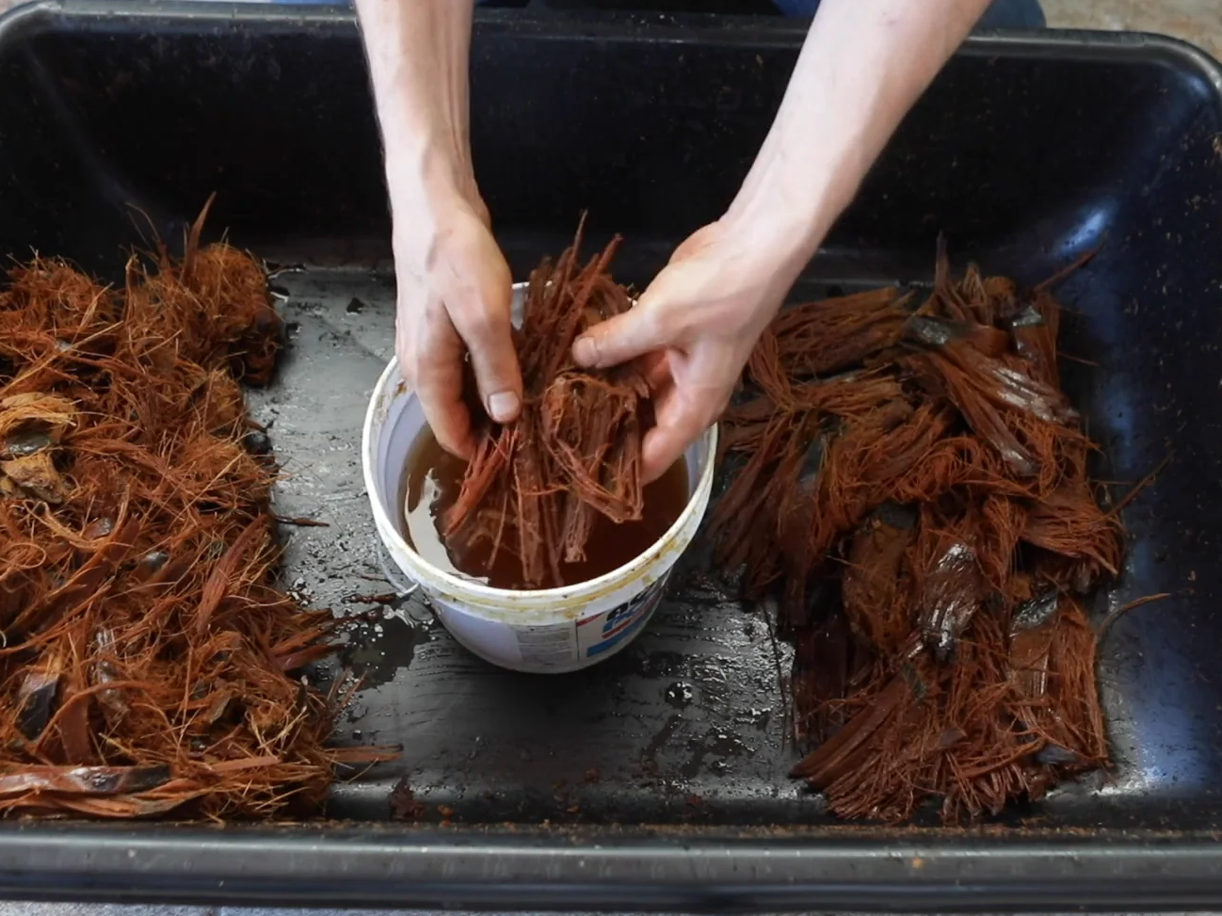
The white plastic bucket at pixel (521, 612) measures 196 millimeters across.
The z-distance from the camera to the black plastic tub at pixel (696, 697) is 924 millimeters.
The camera sees the white plastic bucket at pixel (521, 612) at a depth of 758 millimeters.
